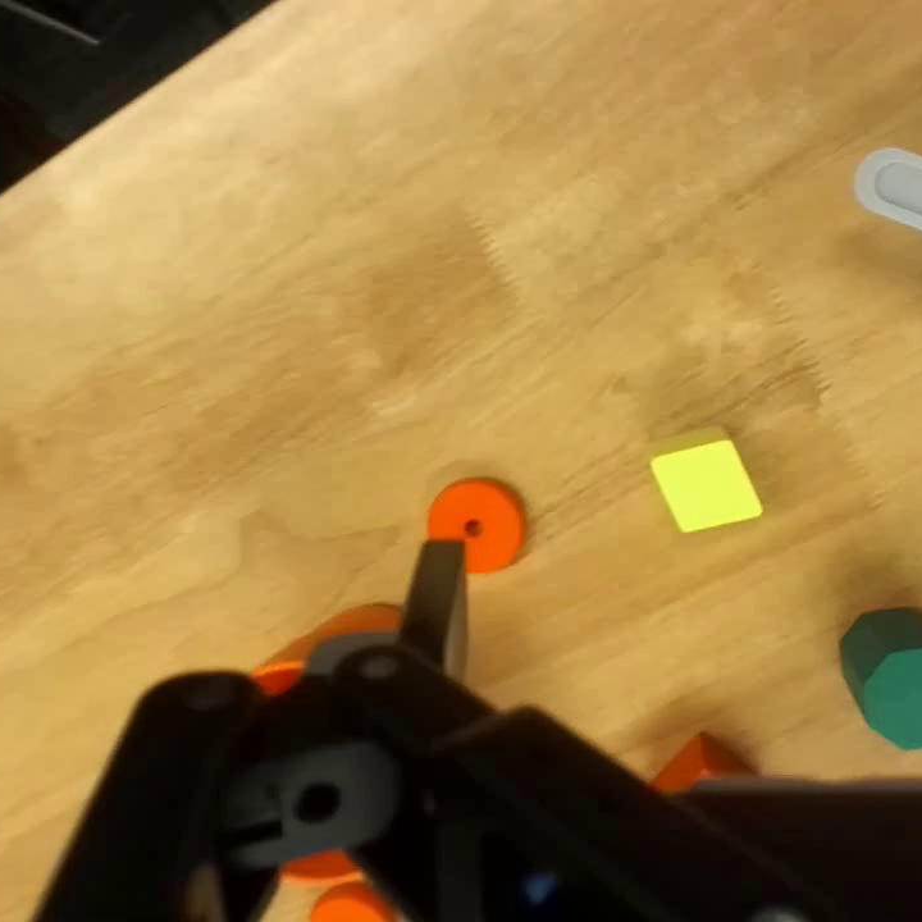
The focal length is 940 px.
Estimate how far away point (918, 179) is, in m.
0.276
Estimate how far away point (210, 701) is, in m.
0.105
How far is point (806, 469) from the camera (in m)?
0.350
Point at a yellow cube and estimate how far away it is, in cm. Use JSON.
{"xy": [698, 471], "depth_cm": 32.0}
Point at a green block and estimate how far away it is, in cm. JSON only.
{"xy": [909, 676], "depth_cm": 32.0}
